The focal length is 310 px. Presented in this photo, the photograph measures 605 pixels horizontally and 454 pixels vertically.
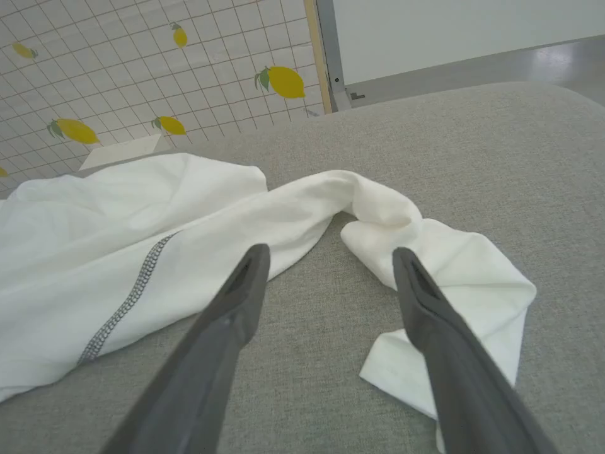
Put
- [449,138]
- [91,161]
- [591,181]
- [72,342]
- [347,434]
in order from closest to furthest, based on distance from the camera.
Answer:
[347,434]
[72,342]
[591,181]
[449,138]
[91,161]

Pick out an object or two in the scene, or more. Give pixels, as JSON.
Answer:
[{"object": "garment", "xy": [105, 253]}]

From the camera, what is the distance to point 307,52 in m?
0.727

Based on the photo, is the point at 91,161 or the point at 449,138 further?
the point at 91,161

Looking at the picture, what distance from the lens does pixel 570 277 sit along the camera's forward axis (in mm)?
181

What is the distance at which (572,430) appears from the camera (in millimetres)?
134

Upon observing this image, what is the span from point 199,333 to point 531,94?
0.412 metres

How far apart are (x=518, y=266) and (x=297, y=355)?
150mm

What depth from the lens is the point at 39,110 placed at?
2.687 ft

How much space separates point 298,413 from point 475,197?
0.638ft

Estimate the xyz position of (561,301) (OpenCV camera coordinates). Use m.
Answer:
(0.153, 0.044, 0.173)

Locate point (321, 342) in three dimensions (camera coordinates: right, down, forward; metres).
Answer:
(0.011, 0.065, 0.176)

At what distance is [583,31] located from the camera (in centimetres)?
86.2

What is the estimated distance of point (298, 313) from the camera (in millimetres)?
189

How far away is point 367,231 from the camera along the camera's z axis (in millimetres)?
198

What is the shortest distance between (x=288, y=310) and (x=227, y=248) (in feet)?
0.197

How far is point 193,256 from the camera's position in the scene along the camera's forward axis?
20.9 cm

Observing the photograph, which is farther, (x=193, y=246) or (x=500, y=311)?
(x=193, y=246)
